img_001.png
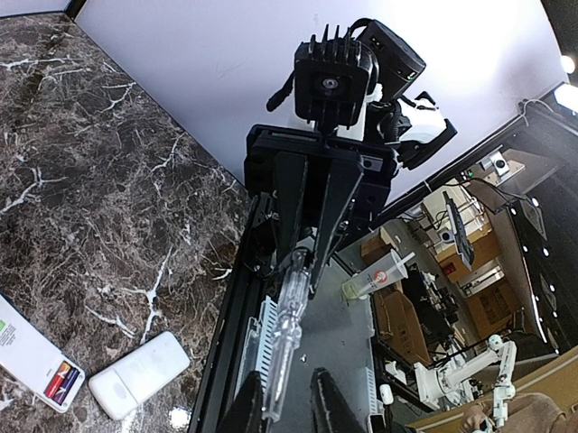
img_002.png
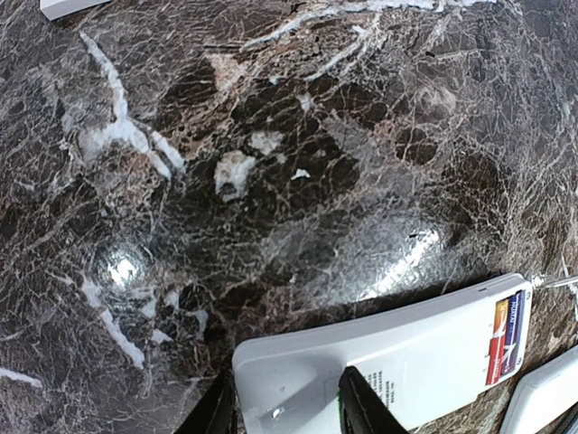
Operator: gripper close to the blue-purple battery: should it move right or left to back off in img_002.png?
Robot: left
